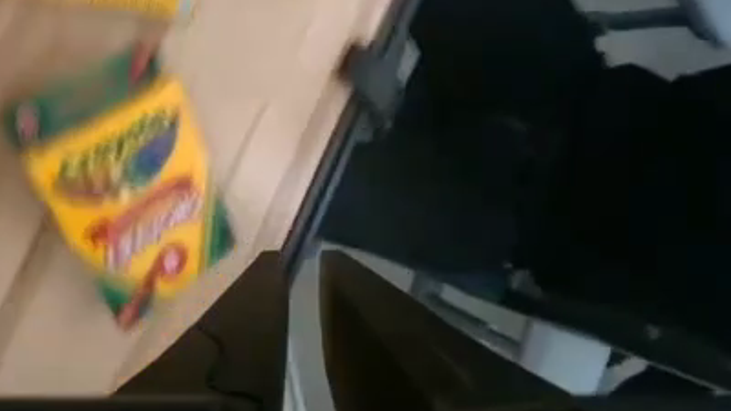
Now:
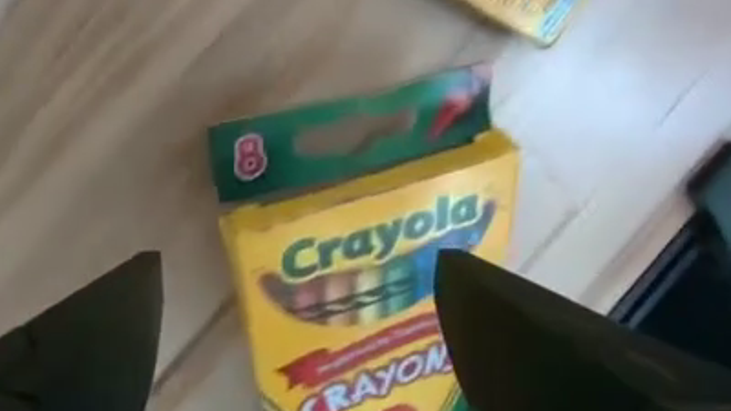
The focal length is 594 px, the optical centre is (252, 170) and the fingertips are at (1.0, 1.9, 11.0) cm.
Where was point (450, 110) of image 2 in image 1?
[135, 71]
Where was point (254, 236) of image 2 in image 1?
[38, 161]
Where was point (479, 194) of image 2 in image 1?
[166, 108]
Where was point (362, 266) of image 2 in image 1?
[110, 165]
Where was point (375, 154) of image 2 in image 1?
[98, 103]
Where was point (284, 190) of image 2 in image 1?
[50, 135]
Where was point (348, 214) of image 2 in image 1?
[89, 138]
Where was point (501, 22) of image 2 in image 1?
[152, 17]
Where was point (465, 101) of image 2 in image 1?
[144, 62]
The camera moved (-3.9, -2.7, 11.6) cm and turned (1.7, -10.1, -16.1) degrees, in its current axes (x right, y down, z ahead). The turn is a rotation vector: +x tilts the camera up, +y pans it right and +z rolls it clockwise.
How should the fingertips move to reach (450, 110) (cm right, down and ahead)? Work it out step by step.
In image 1: (135, 71)
Lens distortion: small
Without the rotation = (135, 71) rotated by (-1.7, 10.1, 16.1) degrees = (269, 77)
Shift in x = 269 - 450 = -181 px
Pixels from centre = 269 - 252 = 17 px
Depth = (focal length × move right - pixels from centre × move ahead) / shift = (594 × (-3.9) - 17 × 11.6) / (-181) = (-2316.6 - 197.2) / (-181) = -2513.8 / (-181) = 13.9 cm
Right of the camera = (x - centre x) × depth / focal length = (450 - 252) × 13.9 / 594 = 4.6 cm
Down from the camera = (y - centre y) × depth / focal length = (110 - 170) × 13.9 / 594 = -1.4 cm
Offset = (right, down, depth) - fingertips = (4.6, -1.4, 13.9) - (1.0, 1.9, 11.0) = (3.6, -3.3, 2.9) cm
Would the fingertips close on that exact spot? no
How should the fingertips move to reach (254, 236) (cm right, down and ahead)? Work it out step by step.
In image 1: (38, 161)
Lens distortion: small
Without the rotation = (38, 161) rotated by (-1.7, 10.1, 16.1) degrees = (157, 136)
Shift in y = 136 - 236 = -100 px
Pixels from centre = 136 - 170 = -34 px
Depth = (focal length × move down - pixels from centre × move ahead) / shift = (594 × (-2.7) - (-34) × 11.6) / (-100) = (-1603.8 - (-394.4)) / (-100) = -1209.4 / (-100) = 12.1 cm
Right of the camera = (x - centre x) × depth / focal length = (254 - 252) × 12.1 / 594 = 0.0 cm
Down from the camera = (y - centre y) × depth / focal length = (236 - 170) × 12.1 / 594 = 1.3 cm
Offset = (right, down, depth) - fingertips = (0.0, 1.3, 12.1) - (1.0, 1.9, 11.0) = (-1.0, -0.6, 1.1) cm
Would the fingertips close on that exact spot? maybe
